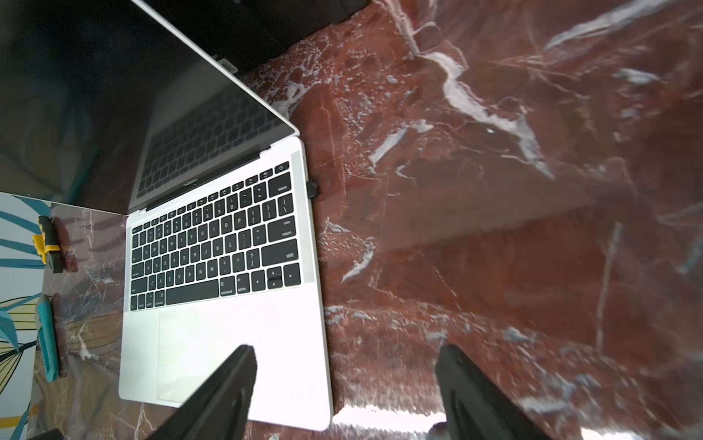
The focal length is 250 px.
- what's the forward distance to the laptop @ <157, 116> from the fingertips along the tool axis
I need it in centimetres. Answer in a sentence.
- The fingertips would draw level with the laptop @ <157, 116> after a forward move of 12.9 centimetres.
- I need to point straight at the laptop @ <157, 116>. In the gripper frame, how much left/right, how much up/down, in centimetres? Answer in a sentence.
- To center the laptop @ <157, 116> on the tool axis, the gripper moves 14.0 centimetres left and 6.8 centimetres up.
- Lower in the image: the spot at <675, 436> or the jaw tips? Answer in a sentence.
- The spot at <675, 436> is lower in the image.
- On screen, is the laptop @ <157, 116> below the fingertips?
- No.
